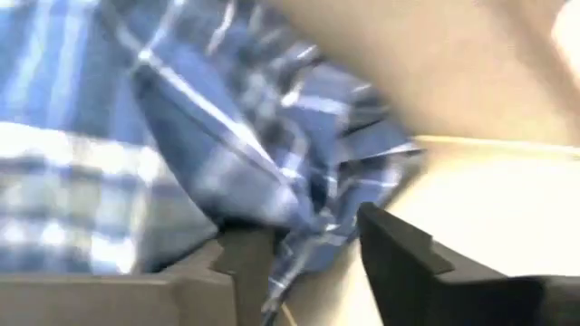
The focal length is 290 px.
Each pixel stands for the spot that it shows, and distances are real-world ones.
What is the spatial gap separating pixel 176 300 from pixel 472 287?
4.5cm

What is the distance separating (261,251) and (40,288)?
5.0cm

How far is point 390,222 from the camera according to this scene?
3.37 inches

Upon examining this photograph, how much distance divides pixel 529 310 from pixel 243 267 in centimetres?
4.9

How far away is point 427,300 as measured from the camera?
0.060 meters

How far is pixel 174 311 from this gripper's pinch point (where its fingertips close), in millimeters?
78

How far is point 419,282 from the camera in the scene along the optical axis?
6.3 cm

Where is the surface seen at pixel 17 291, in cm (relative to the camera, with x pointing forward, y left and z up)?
(3.5, 3.3, -1.5)

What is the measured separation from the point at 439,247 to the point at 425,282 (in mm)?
12

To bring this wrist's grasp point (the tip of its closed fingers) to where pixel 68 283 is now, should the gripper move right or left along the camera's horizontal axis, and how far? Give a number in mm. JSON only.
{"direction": "left", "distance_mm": 37}

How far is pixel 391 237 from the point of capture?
0.249 ft

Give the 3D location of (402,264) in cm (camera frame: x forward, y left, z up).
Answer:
(7.0, -2.7, -2.4)

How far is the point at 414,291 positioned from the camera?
6.5 centimetres

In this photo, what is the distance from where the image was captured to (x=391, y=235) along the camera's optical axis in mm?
77

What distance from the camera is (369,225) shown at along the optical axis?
9.0 cm

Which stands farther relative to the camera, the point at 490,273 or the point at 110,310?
the point at 490,273

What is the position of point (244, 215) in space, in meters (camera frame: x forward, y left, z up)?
(0.083, 0.014, -0.014)

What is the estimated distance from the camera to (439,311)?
0.186ft

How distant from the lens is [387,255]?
0.079 metres

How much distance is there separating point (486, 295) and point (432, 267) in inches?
0.65

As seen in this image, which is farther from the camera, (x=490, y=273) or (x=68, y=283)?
(x=490, y=273)

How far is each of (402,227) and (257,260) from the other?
4.1 centimetres

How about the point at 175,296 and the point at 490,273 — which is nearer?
the point at 175,296

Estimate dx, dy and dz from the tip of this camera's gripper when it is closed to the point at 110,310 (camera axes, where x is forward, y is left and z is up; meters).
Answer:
(-0.074, 0.032, 0.001)
